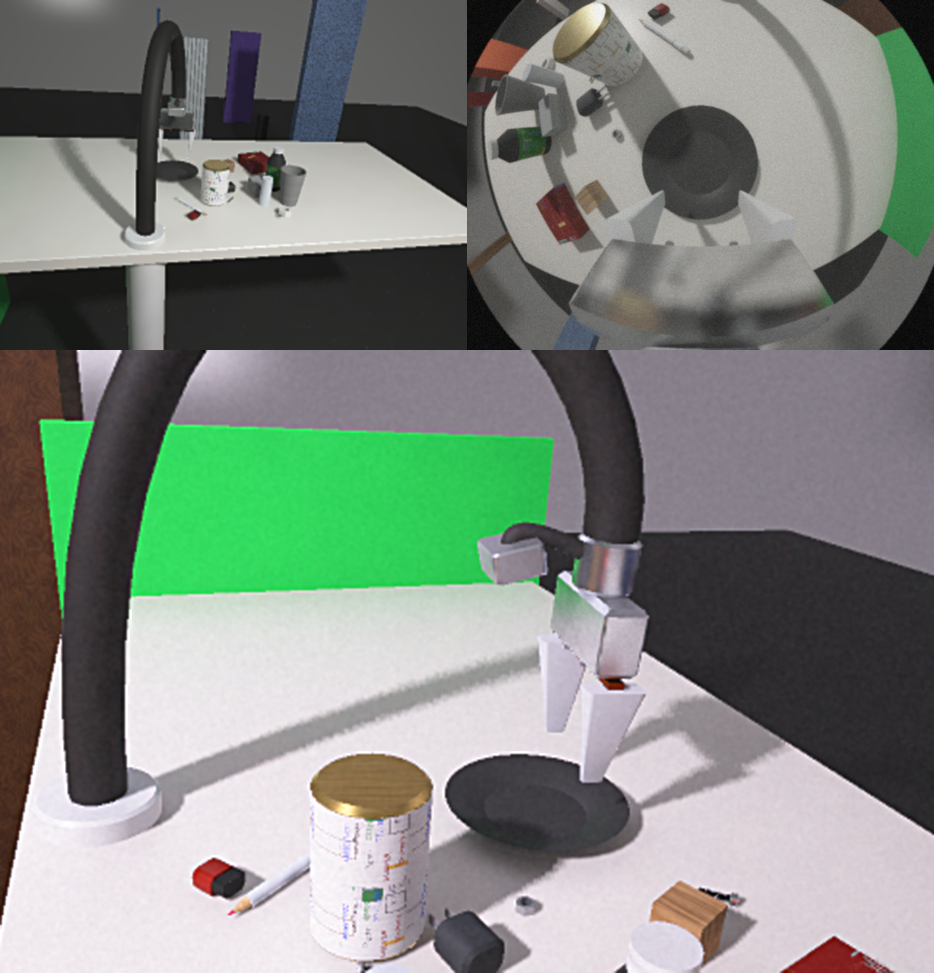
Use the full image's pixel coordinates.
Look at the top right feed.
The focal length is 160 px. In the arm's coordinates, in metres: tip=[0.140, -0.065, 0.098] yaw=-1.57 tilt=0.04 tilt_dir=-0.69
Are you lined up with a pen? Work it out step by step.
Pen: pixel (665, 36)
Spot straight below the gripper: (700, 183)
Gap right in the image ≈ -0.049 m
Gap up in the image ≈ 0.214 m
Image right, in the arm's axes = (cos(yaw), sin(yaw)) = (cos(-1.57), sin(-1.57)) = (0.001, -1.000)
Image up, in the arm's axes = (-sin(yaw), cos(yaw)) = (1.000, 0.001)
Move = gap right * image right + gap up * image up = -0.049 * (0.001, -1.000) + 0.214 * (1.000, 0.001) = (0.214, 0.049) m
Goal = tip + move = (0.140, -0.065) + (0.214, 0.049) = (0.354, -0.016) m
Length of the move = sqrt(0.214^2 + 0.049^2) = 0.220 m
Lined up (within 0.02 m)? 0.220 >= 0.02, so no
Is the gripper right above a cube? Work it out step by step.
Cube: pixel (591, 196)
Spot straight below the gripper: (700, 183)
Gap right in the image ≈ -0.156 m
Gap up in the image ≈ -0.011 m
Image right, in the arm's axes = (cos(yaw), sin(yaw)) = (cos(-1.57), sin(-1.57)) = (0.001, -1.000)
Image up, in the arm's axes = (-sin(yaw), cos(yaw)) = (1.000, 0.001)
Move = gap right * image right + gap up * image up = -0.156 * (0.001, -1.000) + (-0.011) * (1.000, 0.001) = (-0.011, 0.156) m
Goal = tip + move = (0.140, -0.065) + (-0.011, 0.156) = (0.129, 0.091) m
Length of the move = sqrt((-0.011)^2 + 0.156^2) = 0.156 m
Lined up (within 0.02 m)? 0.156 >= 0.02, so no
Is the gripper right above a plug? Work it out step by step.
Plug: pixel (590, 102)
Spot straight below the gripper: (700, 183)
Gap right in the image ≈ -0.149 m
Gap up in the image ≈ 0.121 m
Image right, in the arm's axes = (cos(yaw), sin(yaw)) = (cos(-1.57), sin(-1.57)) = (0.001, -1.000)
Image up, in the arm's axes = (-sin(yaw), cos(yaw)) = (1.000, 0.001)
Move = gap right * image right + gap up * image up = -0.149 * (0.001, -1.000) + 0.121 * (1.000, 0.001) = (0.121, 0.149) m
Goal = tip + move = (0.140, -0.065) + (0.121, 0.149) = (0.261, 0.084) m
Length of the move = sqrt(0.121^2 + 0.149^2) = 0.192 m
Lined up (within 0.02 m)? 0.192 >= 0.02, so no
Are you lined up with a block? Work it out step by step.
Block: pixel (553, 114)
Spot straight below the gripper: (700, 183)
Gap right in the image ≈ -0.230 m
Gap up in the image ≈ 0.117 m
Image right, in the arm's axes = (cos(yaw), sin(yaw)) = (cos(-1.57), sin(-1.57)) = (0.001, -1.000)
Image up, in the arm's axes = (-sin(yaw), cos(yaw)) = (1.000, 0.001)
Move = gap right * image right + gap up * image up = -0.230 * (0.001, -1.000) + 0.117 * (1.000, 0.001) = (0.117, 0.230) m
Goal = tip + move = (0.140, -0.065) + (0.117, 0.230) = (0.257, 0.165) m
Length of the move = sqrt(0.117^2 + 0.230^2) = 0.258 m
Lined up (within 0.02 m)? 0.258 >= 0.02, so no
